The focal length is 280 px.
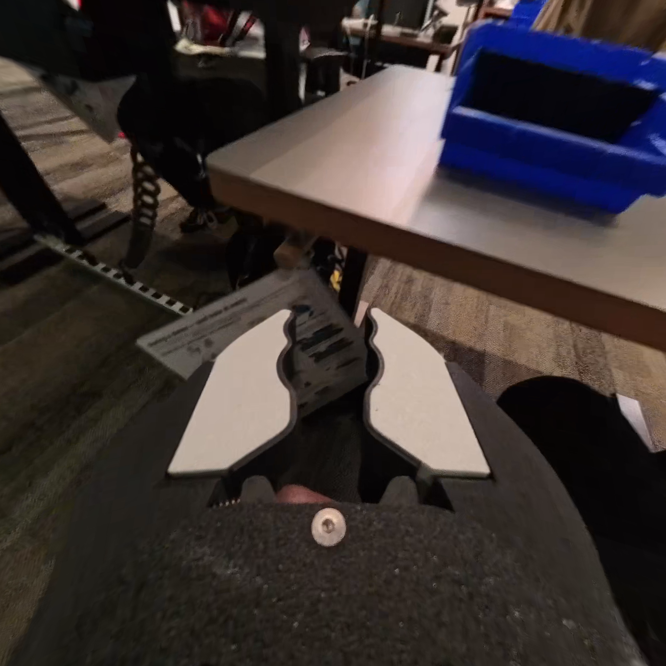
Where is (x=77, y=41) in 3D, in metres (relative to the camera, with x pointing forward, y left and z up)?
(0.318, 0.291, 0.333)

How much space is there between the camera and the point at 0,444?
0.717m

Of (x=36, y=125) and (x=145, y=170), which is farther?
(x=36, y=125)

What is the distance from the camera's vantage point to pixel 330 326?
43.5cm

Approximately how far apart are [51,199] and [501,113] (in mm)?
1465

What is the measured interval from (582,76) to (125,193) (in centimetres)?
191.3

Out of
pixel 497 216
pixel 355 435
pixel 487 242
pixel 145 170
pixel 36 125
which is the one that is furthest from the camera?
pixel 36 125

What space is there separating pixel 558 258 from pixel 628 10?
1.809 m

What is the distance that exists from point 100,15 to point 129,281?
2.853 feet

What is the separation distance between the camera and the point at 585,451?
11.68 inches

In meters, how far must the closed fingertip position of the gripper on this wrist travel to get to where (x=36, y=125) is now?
3.078

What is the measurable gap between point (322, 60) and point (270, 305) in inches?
42.67

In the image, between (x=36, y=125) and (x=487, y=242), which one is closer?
(x=487, y=242)

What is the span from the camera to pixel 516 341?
1.152 meters

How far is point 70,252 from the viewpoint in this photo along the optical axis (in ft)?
3.650

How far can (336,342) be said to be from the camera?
0.477 m

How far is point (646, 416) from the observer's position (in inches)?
39.02

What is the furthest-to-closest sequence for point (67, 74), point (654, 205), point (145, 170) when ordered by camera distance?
1. point (145, 170)
2. point (67, 74)
3. point (654, 205)

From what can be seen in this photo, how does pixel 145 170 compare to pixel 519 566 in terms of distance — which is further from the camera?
pixel 145 170

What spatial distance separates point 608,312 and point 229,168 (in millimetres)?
315

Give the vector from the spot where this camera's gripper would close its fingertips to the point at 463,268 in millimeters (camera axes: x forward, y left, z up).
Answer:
(73, -103, 40)

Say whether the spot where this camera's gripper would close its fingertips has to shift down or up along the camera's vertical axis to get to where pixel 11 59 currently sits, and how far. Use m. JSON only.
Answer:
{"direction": "up", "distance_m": 0.319}

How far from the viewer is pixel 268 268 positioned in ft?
3.145

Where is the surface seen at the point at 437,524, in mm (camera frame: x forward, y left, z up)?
(49, -18, -34)

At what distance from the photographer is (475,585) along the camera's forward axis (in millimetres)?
43

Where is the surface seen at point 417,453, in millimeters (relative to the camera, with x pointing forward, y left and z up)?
(65, -20, -28)

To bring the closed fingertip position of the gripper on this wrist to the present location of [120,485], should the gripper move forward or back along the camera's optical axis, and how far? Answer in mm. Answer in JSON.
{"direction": "back", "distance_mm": 84}
